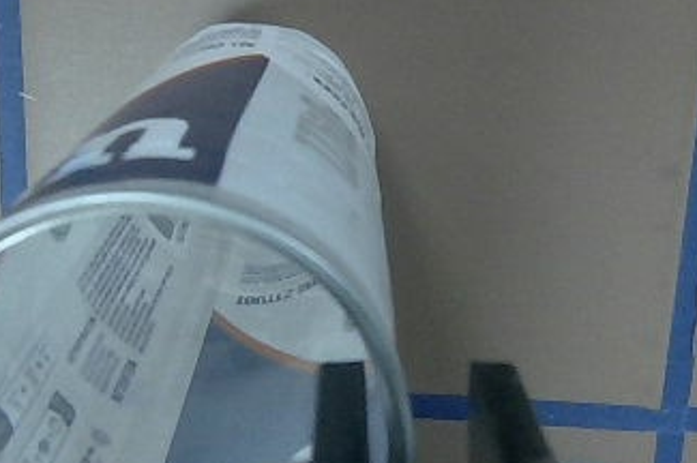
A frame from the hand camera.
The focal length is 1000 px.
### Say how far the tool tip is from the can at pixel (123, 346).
3.2 in

